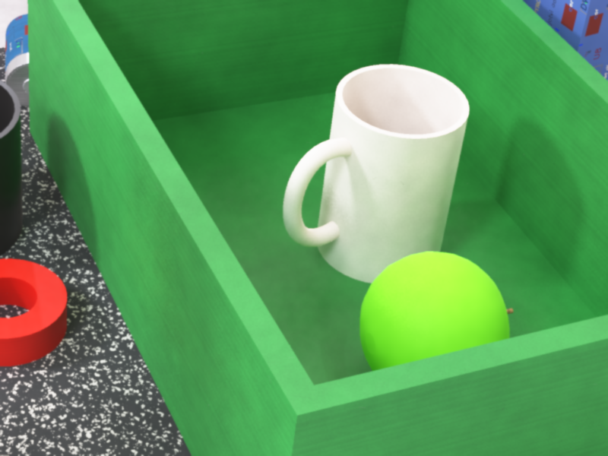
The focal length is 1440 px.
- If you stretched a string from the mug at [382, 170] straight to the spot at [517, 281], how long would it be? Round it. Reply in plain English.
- roughly 12 cm
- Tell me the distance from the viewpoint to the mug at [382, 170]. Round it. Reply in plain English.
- Estimated at 75 cm.
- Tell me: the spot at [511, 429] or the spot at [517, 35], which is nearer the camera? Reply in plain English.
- Pretty sure it's the spot at [511, 429].
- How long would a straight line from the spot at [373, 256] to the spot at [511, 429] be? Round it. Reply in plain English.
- They're about 19 cm apart.
